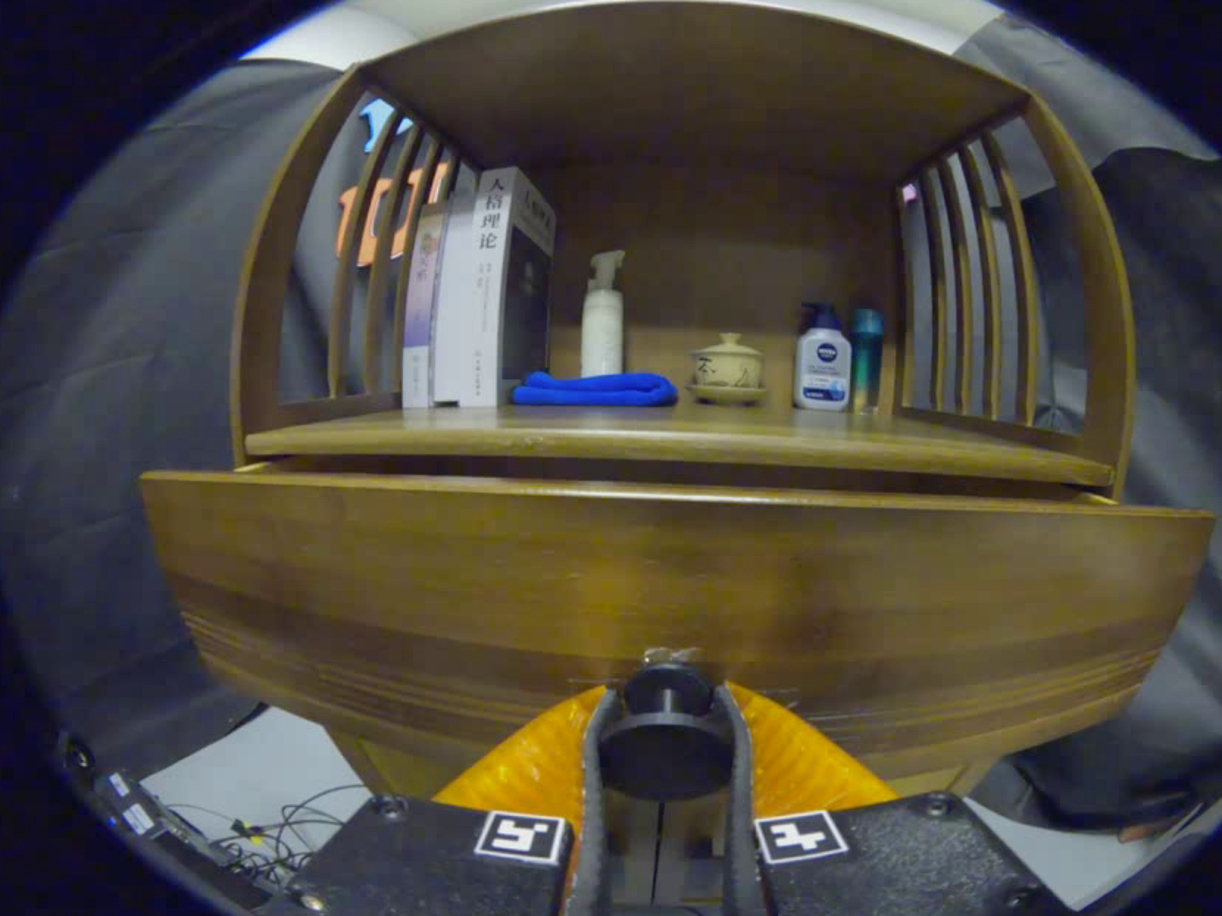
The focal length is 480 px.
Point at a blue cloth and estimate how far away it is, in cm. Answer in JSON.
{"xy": [637, 388], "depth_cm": 39.4}
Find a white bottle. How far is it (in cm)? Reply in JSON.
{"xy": [605, 300], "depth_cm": 46.1}
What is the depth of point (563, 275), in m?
0.49
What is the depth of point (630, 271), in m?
0.49
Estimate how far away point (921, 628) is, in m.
0.14
